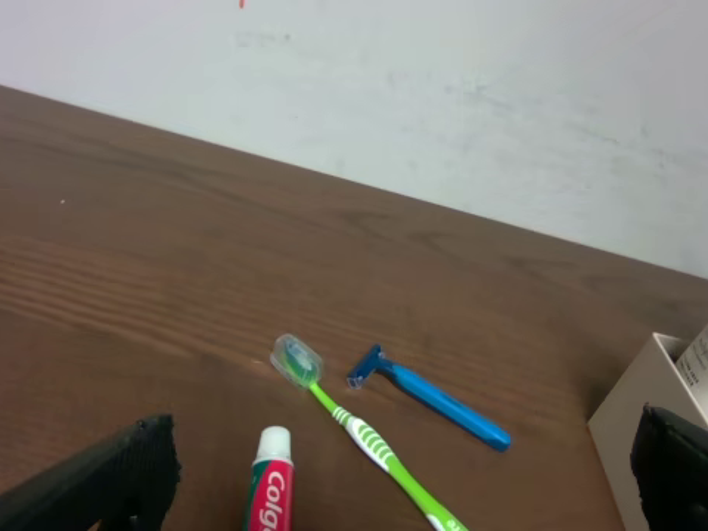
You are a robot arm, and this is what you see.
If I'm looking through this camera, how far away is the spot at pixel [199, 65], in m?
0.571
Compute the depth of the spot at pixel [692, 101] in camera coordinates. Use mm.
509
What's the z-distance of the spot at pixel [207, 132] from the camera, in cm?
61.3
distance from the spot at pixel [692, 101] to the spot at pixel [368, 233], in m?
0.400
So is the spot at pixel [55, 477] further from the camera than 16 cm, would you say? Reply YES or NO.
NO
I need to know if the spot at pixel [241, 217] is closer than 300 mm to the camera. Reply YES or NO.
NO
